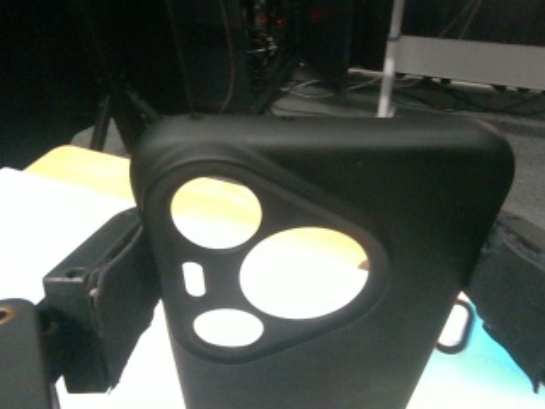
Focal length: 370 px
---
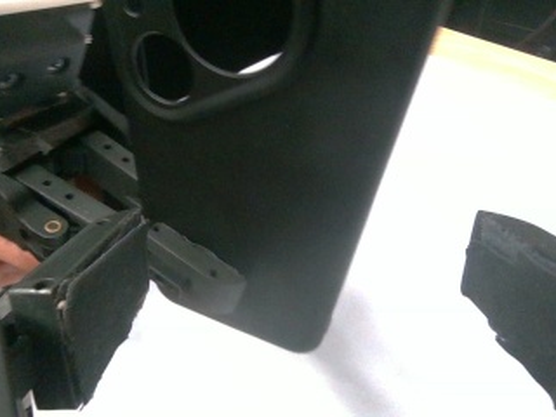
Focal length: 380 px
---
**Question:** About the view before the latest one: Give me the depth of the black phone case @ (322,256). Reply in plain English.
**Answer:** Roughly 0.39 meters.

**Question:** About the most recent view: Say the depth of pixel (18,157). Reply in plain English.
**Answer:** 0.14 meters from the camera.

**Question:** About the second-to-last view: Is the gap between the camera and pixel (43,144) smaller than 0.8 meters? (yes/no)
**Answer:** no

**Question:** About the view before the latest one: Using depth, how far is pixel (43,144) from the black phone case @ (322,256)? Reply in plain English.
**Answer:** My estimate is 1.32 meters.

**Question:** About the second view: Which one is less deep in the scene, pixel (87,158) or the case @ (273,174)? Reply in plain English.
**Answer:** The case @ (273,174) is closer to the camera.

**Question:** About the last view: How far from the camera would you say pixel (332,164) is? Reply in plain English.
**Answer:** Maybe 0.10 meters.

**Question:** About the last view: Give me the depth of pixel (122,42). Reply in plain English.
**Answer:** About 0.11 meters from the camera.

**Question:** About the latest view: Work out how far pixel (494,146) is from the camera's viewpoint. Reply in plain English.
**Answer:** I'd estimate 0.34 meters.

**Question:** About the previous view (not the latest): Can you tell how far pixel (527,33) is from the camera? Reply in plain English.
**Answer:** Around 1.42 meters.

